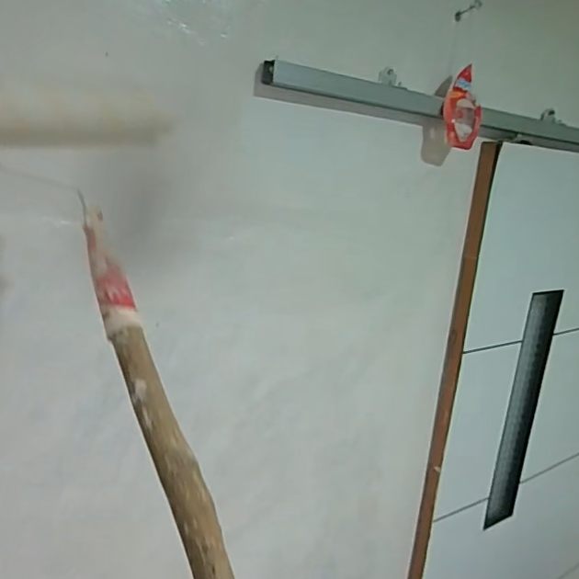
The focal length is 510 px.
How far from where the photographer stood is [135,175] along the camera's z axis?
0.650 metres

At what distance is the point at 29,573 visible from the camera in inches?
27.39

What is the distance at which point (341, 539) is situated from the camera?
1053 millimetres

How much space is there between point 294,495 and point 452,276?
523mm

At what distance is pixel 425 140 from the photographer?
0.913 metres

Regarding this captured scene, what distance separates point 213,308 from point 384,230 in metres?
0.347

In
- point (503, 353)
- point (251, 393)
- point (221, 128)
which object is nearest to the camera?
point (221, 128)

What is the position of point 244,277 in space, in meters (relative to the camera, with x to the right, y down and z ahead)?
(-0.066, -0.018, 0.756)

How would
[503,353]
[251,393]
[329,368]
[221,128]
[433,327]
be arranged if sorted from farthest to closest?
[503,353] > [433,327] > [329,368] > [251,393] > [221,128]

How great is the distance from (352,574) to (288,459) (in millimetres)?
418

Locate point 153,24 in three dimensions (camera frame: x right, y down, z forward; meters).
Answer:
(-0.162, -0.316, 0.613)

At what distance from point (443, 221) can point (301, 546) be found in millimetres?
683

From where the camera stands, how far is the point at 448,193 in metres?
0.965

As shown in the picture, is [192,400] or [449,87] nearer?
[192,400]

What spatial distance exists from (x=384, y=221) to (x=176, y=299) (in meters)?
0.395

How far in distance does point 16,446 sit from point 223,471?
0.312 m

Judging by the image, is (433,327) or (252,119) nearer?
(252,119)

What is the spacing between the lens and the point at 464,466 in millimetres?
1328

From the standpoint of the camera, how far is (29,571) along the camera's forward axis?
0.695 metres

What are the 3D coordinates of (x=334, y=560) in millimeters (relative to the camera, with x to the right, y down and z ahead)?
(93, 556, 1056)

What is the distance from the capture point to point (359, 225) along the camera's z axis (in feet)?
2.837

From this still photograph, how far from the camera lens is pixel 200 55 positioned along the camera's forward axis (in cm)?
64.3

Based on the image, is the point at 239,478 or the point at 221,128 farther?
the point at 239,478
